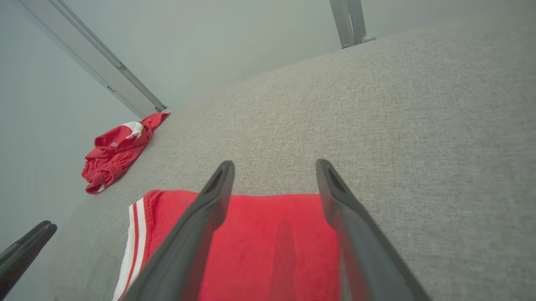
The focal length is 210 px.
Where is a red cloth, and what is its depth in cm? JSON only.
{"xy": [119, 144], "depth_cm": 38.5}
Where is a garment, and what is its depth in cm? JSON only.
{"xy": [272, 261], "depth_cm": 14.7}
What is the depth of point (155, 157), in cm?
36.2
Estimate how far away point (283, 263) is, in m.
0.14
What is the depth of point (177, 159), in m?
0.32
